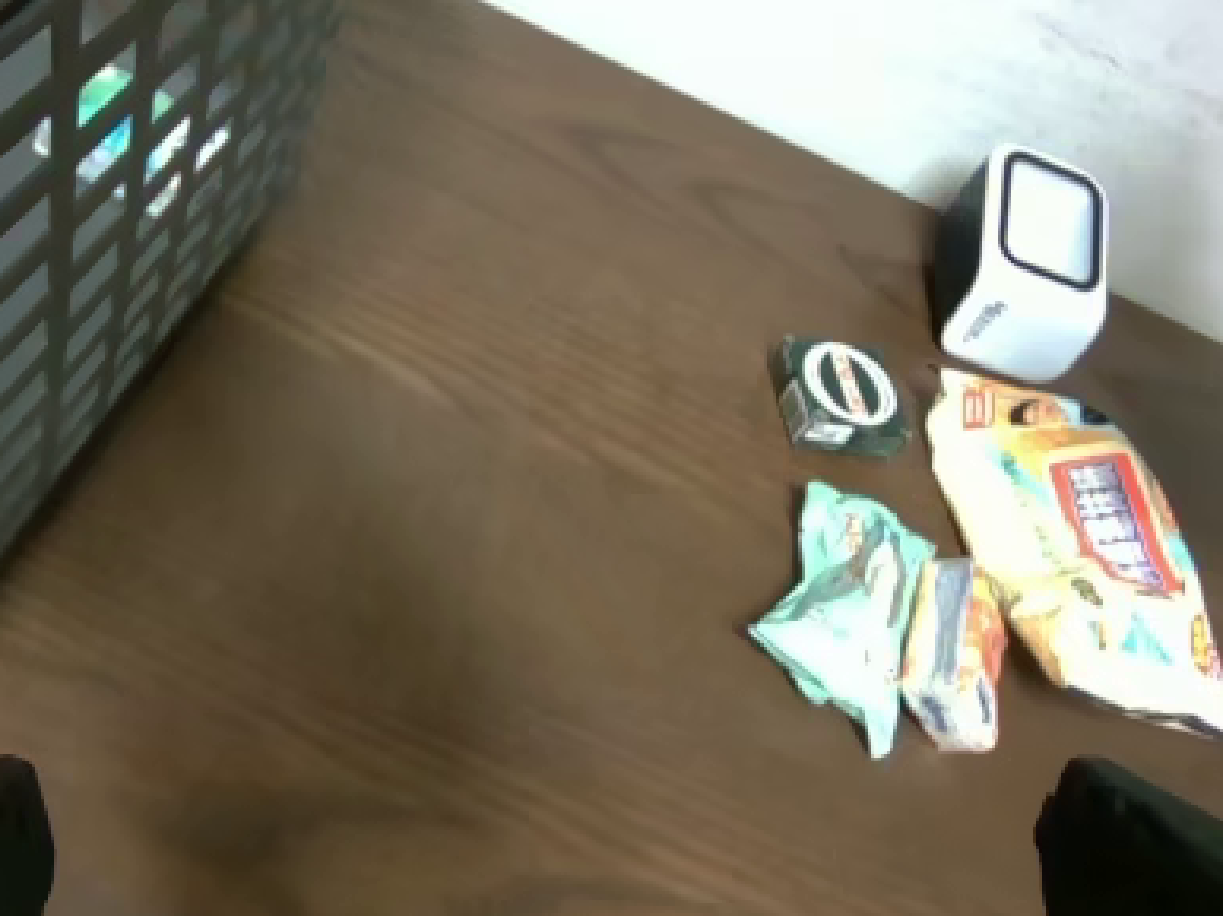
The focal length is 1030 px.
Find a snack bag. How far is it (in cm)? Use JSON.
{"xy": [1047, 483], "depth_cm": 55.2}
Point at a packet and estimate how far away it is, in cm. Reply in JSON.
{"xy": [834, 625], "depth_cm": 44.5}
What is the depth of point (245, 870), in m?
0.349
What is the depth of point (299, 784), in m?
0.371
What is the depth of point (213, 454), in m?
0.436
